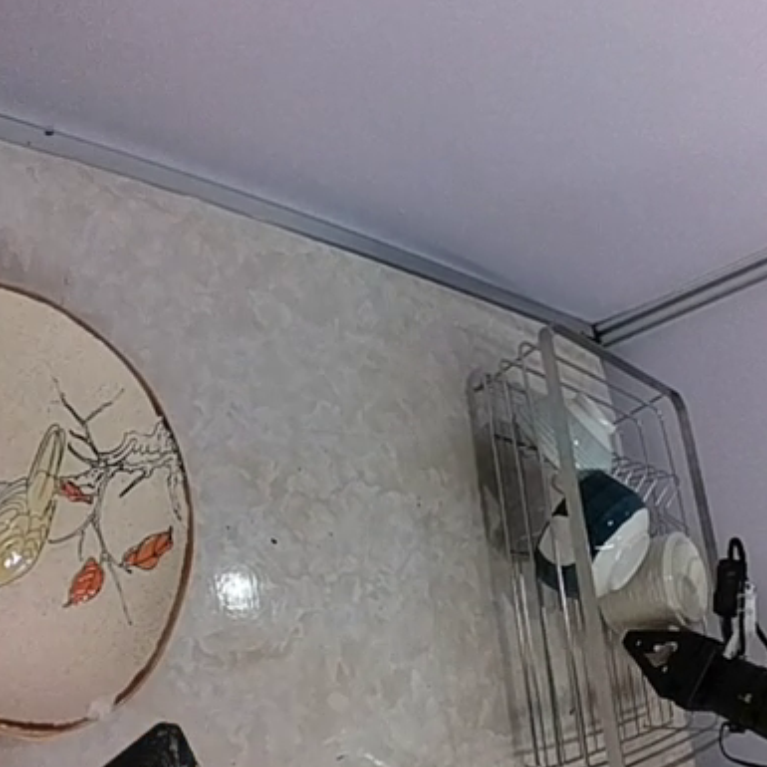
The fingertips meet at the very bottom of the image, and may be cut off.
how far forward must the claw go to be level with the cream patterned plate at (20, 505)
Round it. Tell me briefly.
The cream patterned plate at (20, 505): 16 centimetres.
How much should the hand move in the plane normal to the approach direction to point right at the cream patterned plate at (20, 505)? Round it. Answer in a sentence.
To line the gripper up with the cream patterned plate at (20, 505) in its own frame, it should move 21 centimetres left and 7 centimetres down.
